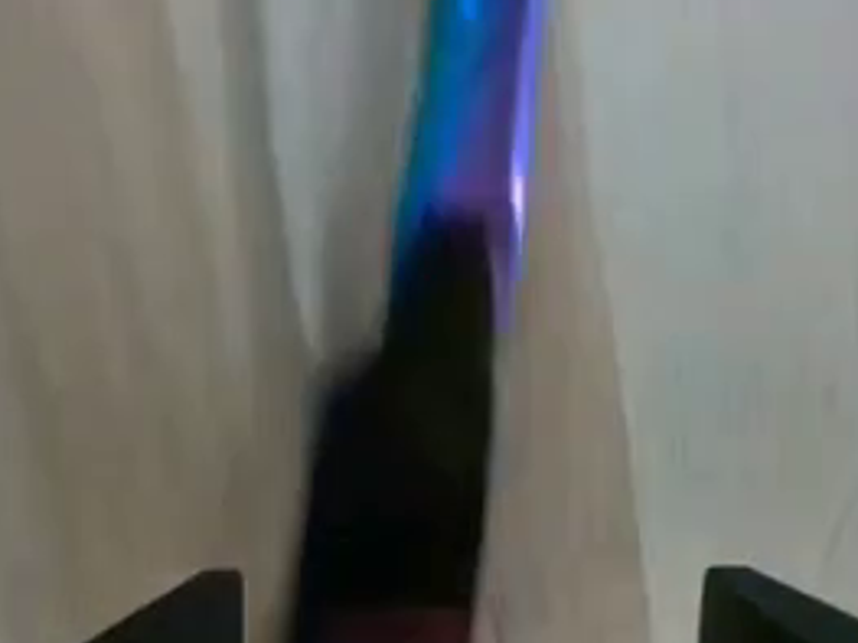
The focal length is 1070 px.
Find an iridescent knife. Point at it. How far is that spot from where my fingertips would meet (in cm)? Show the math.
Where the fingertips would meet: at (504, 628), depth: about 10.9 cm
Iridescent knife: at (393, 517), depth: about 12.2 cm
Forward = object depth - fingertip depth = 12.2 - 10.9 = 1.3 cm
Right of the fingertips: about -1.1 cm
Down from the fingertips: about -1.0 cm
Distance = sqrt(forward^2 + right^2 + down^2) = sqrt(1.3^2 + (-1.1)^2 + (-1.0)^2) = 2.0 cm
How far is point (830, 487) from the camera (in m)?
0.123
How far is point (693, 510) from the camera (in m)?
0.123
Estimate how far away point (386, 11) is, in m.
0.118
